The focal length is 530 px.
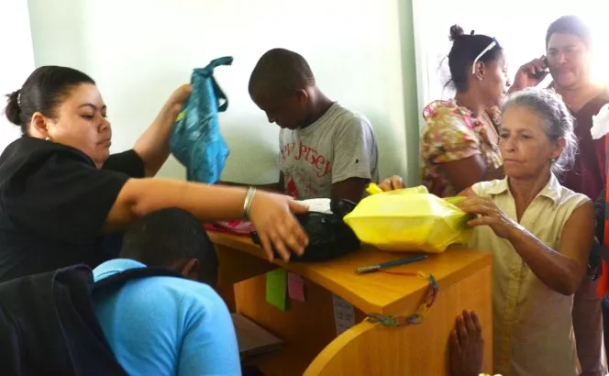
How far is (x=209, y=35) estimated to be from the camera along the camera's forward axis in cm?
194

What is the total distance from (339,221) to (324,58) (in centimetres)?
121

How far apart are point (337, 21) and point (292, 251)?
137cm

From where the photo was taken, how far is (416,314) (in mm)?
860

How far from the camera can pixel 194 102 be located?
152 centimetres

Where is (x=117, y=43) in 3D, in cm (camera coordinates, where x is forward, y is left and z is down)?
(181, 63, -49)

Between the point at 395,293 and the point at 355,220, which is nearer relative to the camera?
the point at 395,293

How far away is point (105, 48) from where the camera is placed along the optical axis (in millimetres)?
1795

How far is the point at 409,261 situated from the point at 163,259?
44 cm

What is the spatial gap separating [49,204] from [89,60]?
89 cm

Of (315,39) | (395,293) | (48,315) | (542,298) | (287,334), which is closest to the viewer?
(48,315)

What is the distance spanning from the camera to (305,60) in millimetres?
2018

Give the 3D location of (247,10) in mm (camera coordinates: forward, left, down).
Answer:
(1987, 214, -663)

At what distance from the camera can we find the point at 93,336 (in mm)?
708

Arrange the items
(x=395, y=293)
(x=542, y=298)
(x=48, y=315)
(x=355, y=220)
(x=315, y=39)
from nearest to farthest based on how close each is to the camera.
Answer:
(x=48, y=315)
(x=395, y=293)
(x=355, y=220)
(x=542, y=298)
(x=315, y=39)

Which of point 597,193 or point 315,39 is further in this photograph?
point 315,39

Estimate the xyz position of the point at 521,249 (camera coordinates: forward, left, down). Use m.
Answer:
(1.07, -0.43, 0.12)

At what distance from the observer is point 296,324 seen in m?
1.53

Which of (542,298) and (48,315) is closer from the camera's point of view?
(48,315)

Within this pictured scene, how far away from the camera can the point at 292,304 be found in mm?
1543

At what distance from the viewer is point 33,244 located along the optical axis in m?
1.12

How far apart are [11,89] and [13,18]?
215 millimetres

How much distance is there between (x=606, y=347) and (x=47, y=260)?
129 cm
